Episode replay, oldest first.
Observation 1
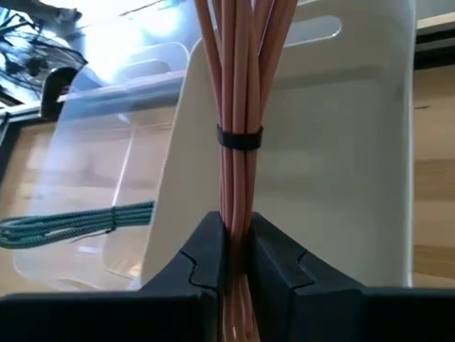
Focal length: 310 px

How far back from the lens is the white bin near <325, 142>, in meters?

That's 0.239 m.

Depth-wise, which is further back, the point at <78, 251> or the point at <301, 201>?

Looks like the point at <78, 251>.

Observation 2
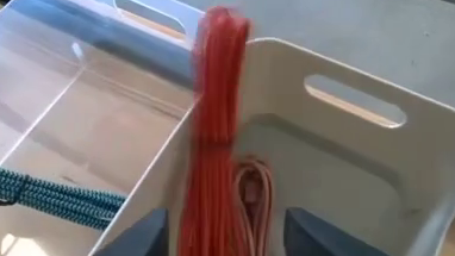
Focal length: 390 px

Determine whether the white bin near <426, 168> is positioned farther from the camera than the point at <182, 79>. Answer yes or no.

no

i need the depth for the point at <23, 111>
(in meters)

That's 0.291 m.

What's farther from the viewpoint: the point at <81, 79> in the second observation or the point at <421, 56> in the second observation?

Farther: the point at <421, 56> in the second observation

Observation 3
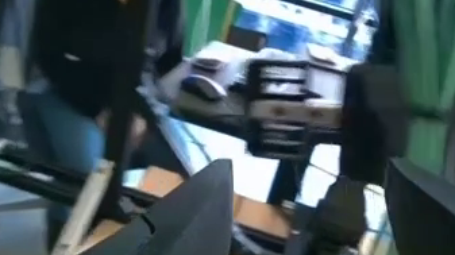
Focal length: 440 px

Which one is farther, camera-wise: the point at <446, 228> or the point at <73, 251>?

The point at <73, 251> sits farther back.

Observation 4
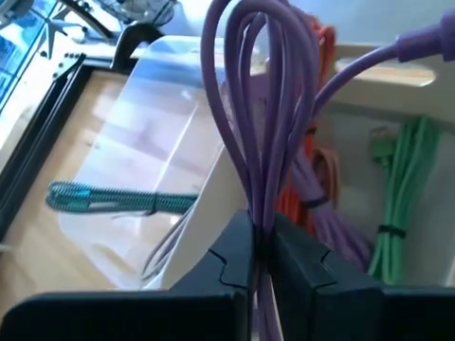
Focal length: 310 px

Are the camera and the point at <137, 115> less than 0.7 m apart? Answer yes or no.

yes

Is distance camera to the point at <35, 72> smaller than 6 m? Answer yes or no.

yes

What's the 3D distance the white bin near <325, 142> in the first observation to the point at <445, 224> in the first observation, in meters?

Around 0.091 m.

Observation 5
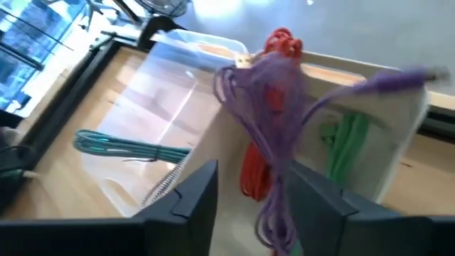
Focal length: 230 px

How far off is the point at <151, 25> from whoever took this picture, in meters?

Estimated at 0.413 m.

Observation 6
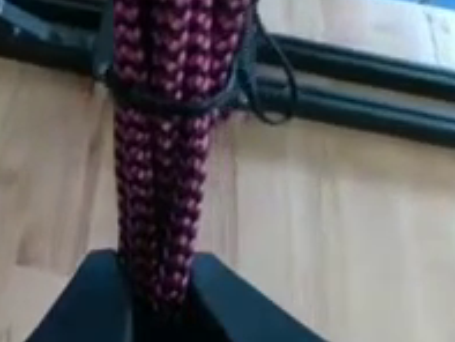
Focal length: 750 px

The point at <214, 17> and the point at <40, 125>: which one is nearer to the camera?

Should be the point at <214, 17>.

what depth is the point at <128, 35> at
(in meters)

Looks like 0.075 m.

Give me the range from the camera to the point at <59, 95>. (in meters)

Approximately 0.559 m.

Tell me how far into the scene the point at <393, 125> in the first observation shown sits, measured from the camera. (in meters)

Roughly 0.217 m from the viewpoint.

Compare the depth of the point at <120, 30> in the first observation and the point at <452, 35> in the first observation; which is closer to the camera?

The point at <452, 35> in the first observation, by the look of it.

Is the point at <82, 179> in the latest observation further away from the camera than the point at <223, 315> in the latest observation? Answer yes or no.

yes

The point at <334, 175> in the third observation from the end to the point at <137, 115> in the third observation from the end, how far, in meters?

My estimate is 0.276 m.

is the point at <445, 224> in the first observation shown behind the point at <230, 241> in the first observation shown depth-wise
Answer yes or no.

yes

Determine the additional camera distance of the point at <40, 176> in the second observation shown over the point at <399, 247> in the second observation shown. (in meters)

About 0.035 m further away.

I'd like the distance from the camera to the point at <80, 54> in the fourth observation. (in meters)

I'd say 0.513 m.

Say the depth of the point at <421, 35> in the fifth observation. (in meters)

Estimated at 1.078 m.

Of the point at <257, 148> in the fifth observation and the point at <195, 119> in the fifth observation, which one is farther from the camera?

It's the point at <195, 119> in the fifth observation.

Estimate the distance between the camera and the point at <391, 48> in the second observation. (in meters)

Roughly 1.437 m.

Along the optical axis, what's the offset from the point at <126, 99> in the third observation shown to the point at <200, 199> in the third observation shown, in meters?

About -0.571 m.

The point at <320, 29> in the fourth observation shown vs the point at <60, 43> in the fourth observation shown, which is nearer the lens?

The point at <320, 29> in the fourth observation shown sits closer.

